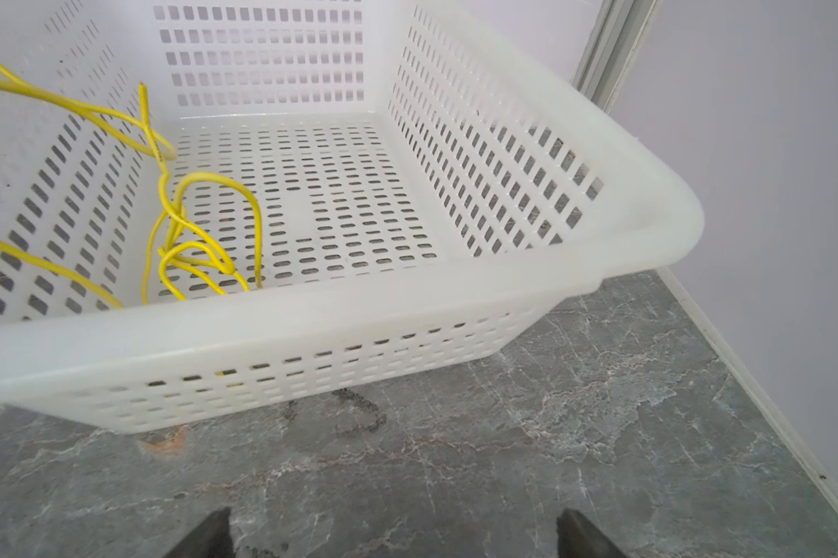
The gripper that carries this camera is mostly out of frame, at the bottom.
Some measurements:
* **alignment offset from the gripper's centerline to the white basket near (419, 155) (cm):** right by 2.4, then up by 6.3
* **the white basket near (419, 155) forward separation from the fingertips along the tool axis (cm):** 25.6
